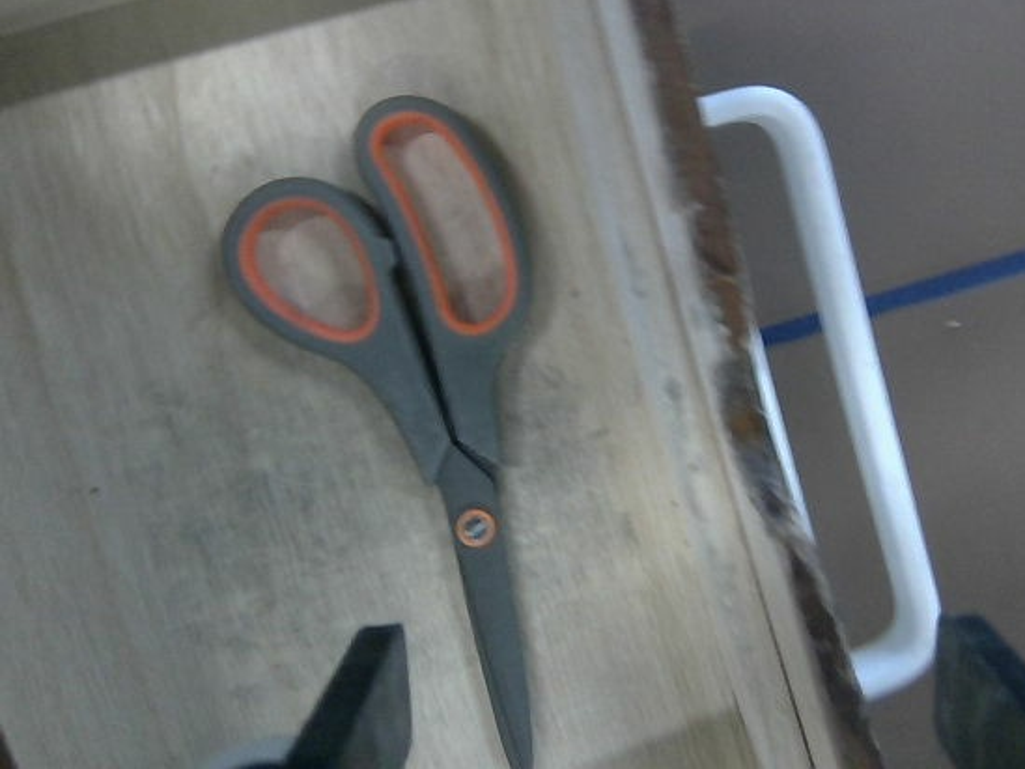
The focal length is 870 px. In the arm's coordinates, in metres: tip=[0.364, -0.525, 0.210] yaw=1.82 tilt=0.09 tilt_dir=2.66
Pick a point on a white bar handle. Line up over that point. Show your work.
White bar handle: pixel (898, 656)
Spot straight below the gripper: (625, 510)
Offset right in the image: about 0.069 m
Offset up in the image: about -0.035 m
Image right, in the arm's axes = (cos(yaw), sin(yaw)) = (cos(1.82), sin(1.82)) = (-0.247, 0.969)
Image up, in the arm's axes = (-sin(yaw), cos(yaw)) = (-0.969, -0.247)
Move = offset right * image right + offset up * image up = 0.069 * (-0.247, 0.969) + (-0.035) * (-0.969, -0.247) = (0.017, 0.076) m
Target = tip + move = (0.364, -0.525) + (0.017, 0.076) = (0.381, -0.449) m
Distance to move = sqrt(0.017^2 + 0.076^2) = 0.078 m
Lined up to begin with (within 0.02 m)? 0.078 >= 0.02, so no
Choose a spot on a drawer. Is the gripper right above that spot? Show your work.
Drawer: pixel (217, 506)
Spot straight below the gripper: (625, 510)
Offset right in the image: about -0.114 m
Offset up in the image: about 0.007 m
Image right, in the arm's axes = (cos(yaw), sin(yaw)) = (cos(1.82), sin(1.82)) = (-0.247, 0.969)
Image up, in the arm's axes = (-sin(yaw), cos(yaw)) = (-0.969, -0.247)
Move = offset right * image right + offset up * image up = -0.114 * (-0.247, 0.969) + 0.007 * (-0.969, -0.247) = (0.021, -0.112) m
Target = tip + move = (0.364, -0.525) + (0.021, -0.112) = (0.385, -0.637) m
Distance to move = sqrt(0.021^2 + (-0.112)^2) = 0.114 m
Lined up (within 0.02 m)? 0.114 >= 0.02, so no
